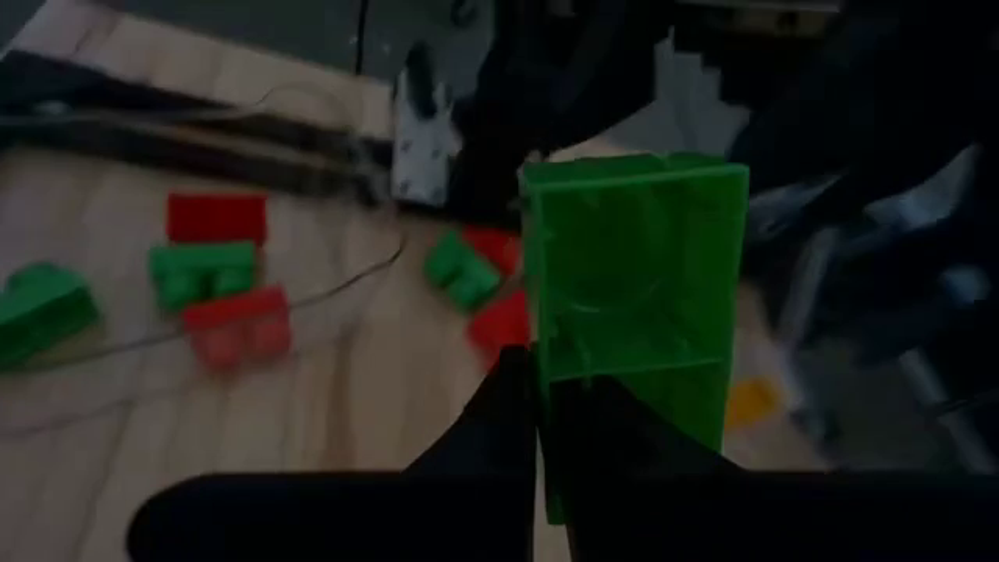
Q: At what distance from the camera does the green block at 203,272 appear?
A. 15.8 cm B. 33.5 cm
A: B.
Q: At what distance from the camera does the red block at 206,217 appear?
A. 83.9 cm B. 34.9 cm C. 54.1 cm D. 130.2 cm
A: B.
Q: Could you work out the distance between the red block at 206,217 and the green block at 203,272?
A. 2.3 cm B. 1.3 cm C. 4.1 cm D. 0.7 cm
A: C.
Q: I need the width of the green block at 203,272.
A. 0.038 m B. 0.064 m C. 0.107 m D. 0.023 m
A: A.
